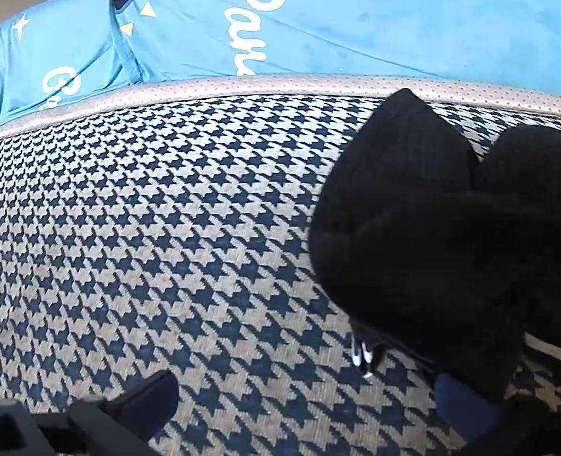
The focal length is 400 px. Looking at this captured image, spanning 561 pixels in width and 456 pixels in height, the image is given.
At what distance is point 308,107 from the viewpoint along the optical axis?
0.394m

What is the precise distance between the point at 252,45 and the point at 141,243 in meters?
0.277

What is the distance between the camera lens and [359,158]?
18.5cm

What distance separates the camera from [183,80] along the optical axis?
1.487 feet

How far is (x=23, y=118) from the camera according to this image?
1.675 feet

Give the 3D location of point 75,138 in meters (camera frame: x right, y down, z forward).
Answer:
(-0.255, -0.118, 0.439)

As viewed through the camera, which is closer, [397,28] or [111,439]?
[111,439]

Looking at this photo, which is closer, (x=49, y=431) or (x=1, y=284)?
(x=49, y=431)

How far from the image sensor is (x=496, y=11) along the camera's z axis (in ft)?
1.155

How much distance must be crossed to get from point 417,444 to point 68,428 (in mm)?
161

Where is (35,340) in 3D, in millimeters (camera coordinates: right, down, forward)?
(-186, 77, 247)

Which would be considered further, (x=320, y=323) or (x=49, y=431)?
(x=320, y=323)

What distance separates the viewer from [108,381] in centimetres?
21.7

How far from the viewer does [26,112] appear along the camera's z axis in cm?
51.7

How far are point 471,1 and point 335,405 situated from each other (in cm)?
43.1

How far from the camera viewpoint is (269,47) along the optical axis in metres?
0.433

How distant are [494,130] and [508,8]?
16.6cm
